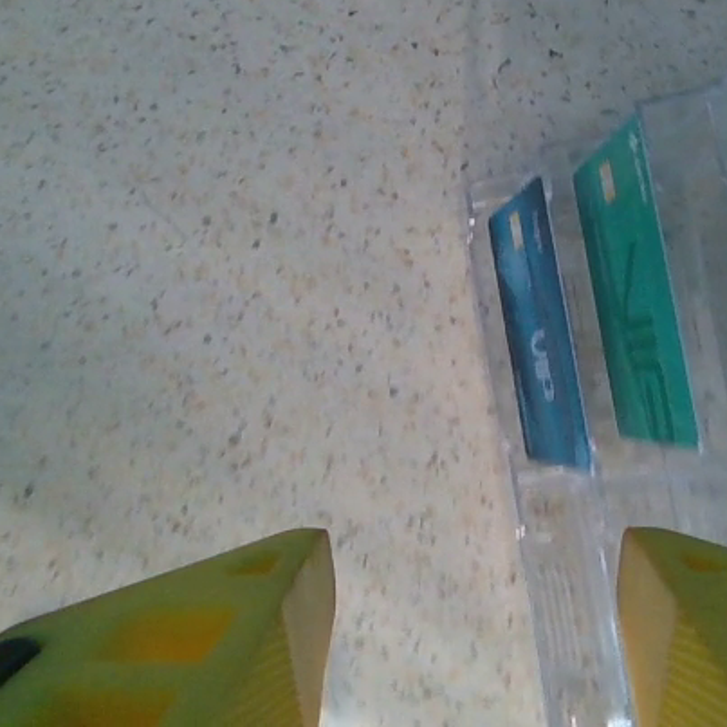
**Question:** Should the teal-green card seen at (641, 314) go left or right, in this view, to end up in line with the gripper?
**Answer:** left

**Question:** Is the direct distance between the blue card seen at (538, 322) and the gripper's fingertips at most 300 mm? (Y/N)
**Answer:** Y

